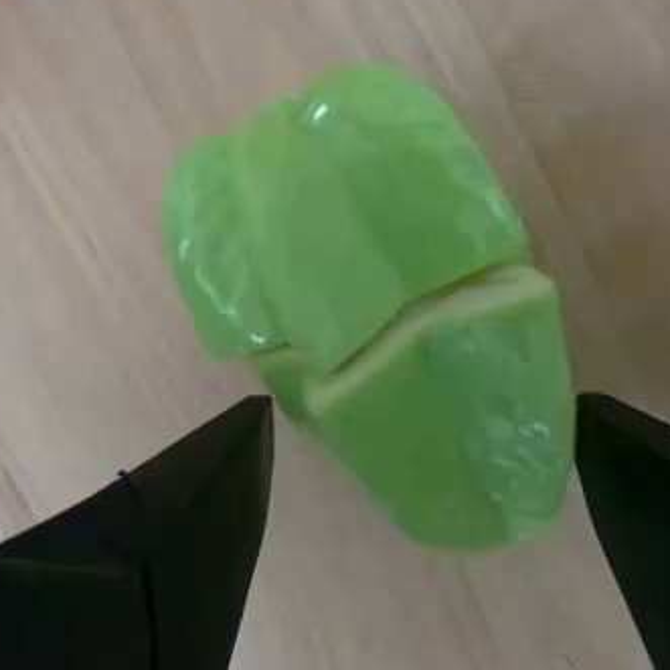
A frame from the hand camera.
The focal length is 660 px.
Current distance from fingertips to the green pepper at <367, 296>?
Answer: The separation between the fingertips and the green pepper at <367, 296> measures 1.3in.
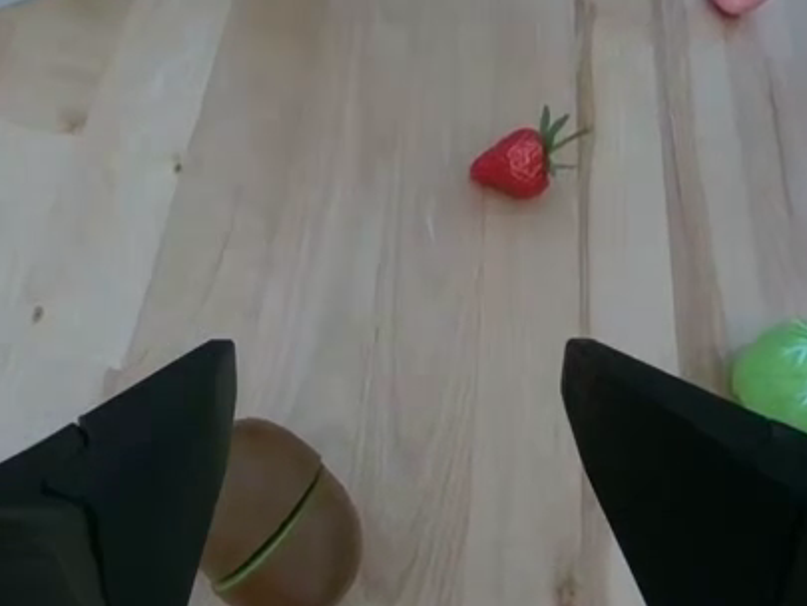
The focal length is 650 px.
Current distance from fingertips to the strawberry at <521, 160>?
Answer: The separation between the fingertips and the strawberry at <521, 160> measures 7.9in.
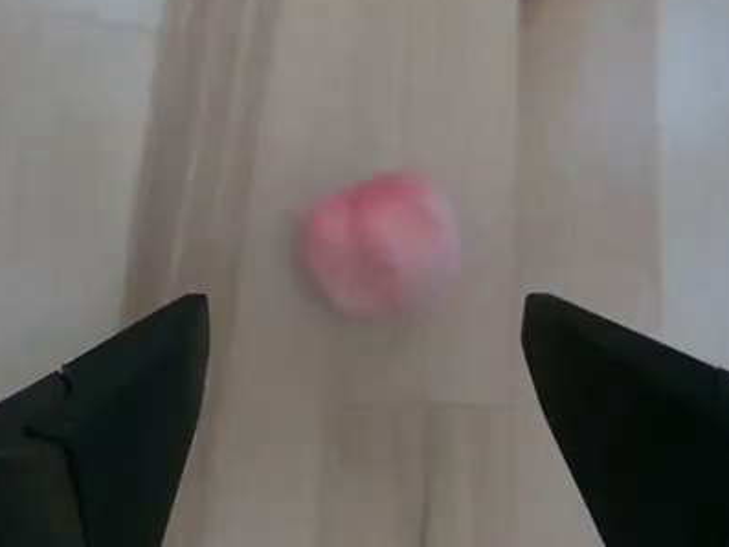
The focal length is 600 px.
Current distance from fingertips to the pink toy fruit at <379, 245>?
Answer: The separation between the fingertips and the pink toy fruit at <379, 245> measures 0.8in.
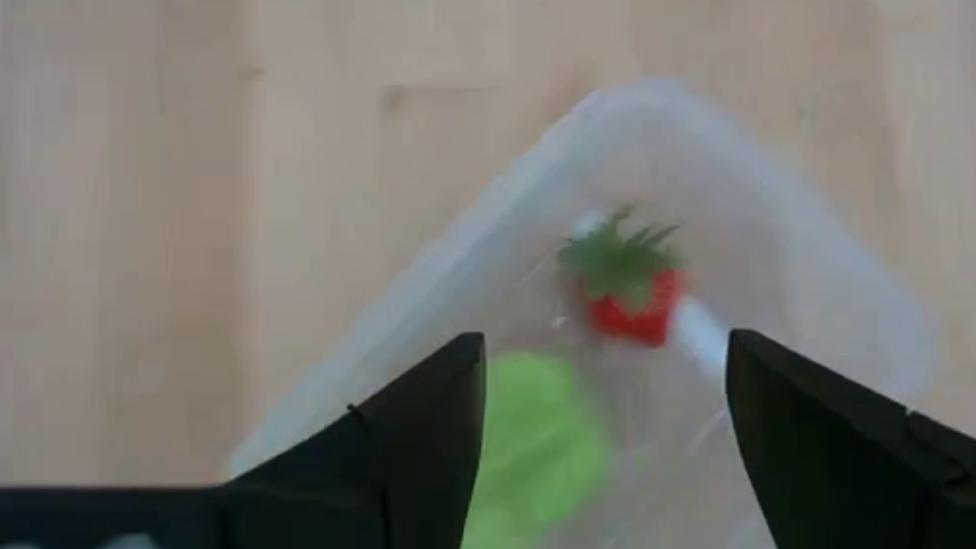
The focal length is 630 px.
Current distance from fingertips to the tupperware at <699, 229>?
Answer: The separation between the fingertips and the tupperware at <699, 229> measures 5.0in.
